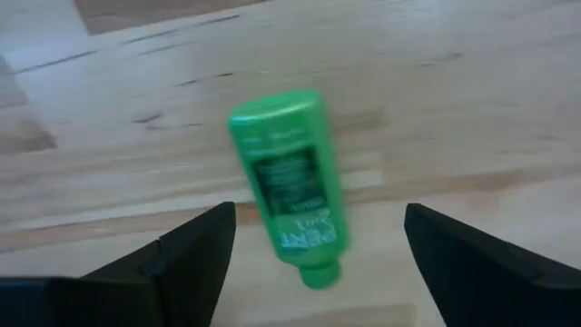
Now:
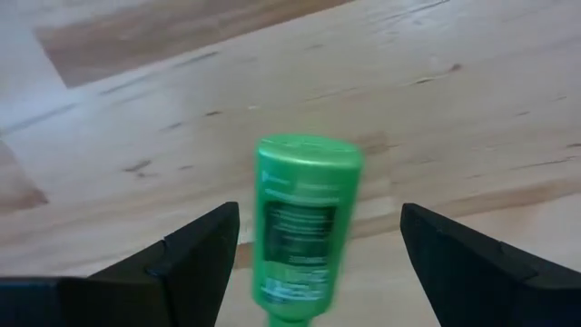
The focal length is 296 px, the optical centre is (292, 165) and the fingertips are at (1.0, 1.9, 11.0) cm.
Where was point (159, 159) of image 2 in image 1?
[170, 113]
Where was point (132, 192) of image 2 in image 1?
[143, 142]
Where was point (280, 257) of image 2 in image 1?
[285, 209]
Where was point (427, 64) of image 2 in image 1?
[429, 49]
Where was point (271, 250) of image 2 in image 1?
[274, 205]
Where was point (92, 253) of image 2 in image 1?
[94, 201]
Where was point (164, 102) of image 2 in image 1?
[178, 59]
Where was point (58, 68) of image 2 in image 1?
[81, 13]
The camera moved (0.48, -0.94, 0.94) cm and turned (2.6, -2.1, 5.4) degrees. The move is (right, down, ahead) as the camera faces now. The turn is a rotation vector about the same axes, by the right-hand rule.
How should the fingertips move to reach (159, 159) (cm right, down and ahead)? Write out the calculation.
In image 1: (170, 113)
Lens distortion: small
Corrected for the turn = (170, 113) rotated by (-2.6, 2.1, -5.4) degrees = (180, 138)
Shift in x = 180 - 159 = 21 px
Pixels from centre = 180 - 292 = -112 px
Depth = (focal length · move right - pixels from centre · move ahead) / shift = (296 · 0.48 - (-112) · 0.94) / 21 = (142.08 - (-105.28)) / 21 = 247.36 / 21 = 11.8 cm
Right of the camera = (x - centre x) · depth / focal length = (159 - 292) · 11.8 / 296 = -5.3 cm
Down from the camera = (y - centre y) · depth / focal length = (159 - 165) · 11.8 / 296 = -0.2 cm
Offset = (right, down, depth) - fingertips = (-5.3, -0.2, 11.8) - (1.0, 1.9, 11.0) = (-6.3, -2.1, 0.8) cm
If I closed now, would that point be between the fingertips? no
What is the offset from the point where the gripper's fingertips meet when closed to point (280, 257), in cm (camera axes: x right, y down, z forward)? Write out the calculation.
In image 1: (285, 209)
Lens distortion: small
Corrected for the turn = (285, 209) rotated by (-2.6, 2.1, -5.4) degrees = (301, 223)
Shift in y = 223 - 257 = -34 px
Pixels from centre = 223 - 165 = 58 px
Depth = (focal length · move down - pixels from centre · move ahead) / shift = (296 · (-0.94) - 58 · 0.94) / (-34) = (-278.24 - 54.52) / (-34) = -332.76 / (-34) = 9.8 cm
Right of the camera = (x - centre x) · depth / focal length = (280 - 292) · 9.8 / 296 = -0.4 cm
Down from the camera = (y - centre y) · depth / focal length = (257 - 165) · 9.8 / 296 = 3.0 cm
Offset = (right, down, depth) - fingertips = (-0.4, 3.0, 9.8) - (1.0, 1.9, 11.0) = (-1.4, 1.1, -1.2) cm
If I closed now, would that point be between the fingertips? yes
